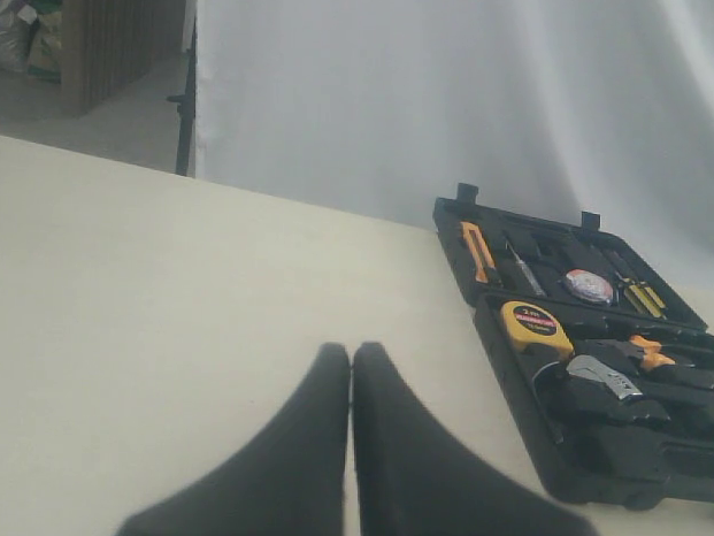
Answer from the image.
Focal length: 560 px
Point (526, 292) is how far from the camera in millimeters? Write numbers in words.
five hundred six millimetres

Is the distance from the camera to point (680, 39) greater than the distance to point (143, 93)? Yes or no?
no

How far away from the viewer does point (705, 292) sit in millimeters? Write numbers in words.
six hundred seventy-seven millimetres

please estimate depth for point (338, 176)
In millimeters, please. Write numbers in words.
six hundred ninety-five millimetres

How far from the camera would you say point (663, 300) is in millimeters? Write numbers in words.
five hundred sixty-five millimetres

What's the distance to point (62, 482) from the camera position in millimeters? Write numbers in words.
two hundred eighty-four millimetres

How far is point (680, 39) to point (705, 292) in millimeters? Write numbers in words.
two hundred ninety millimetres

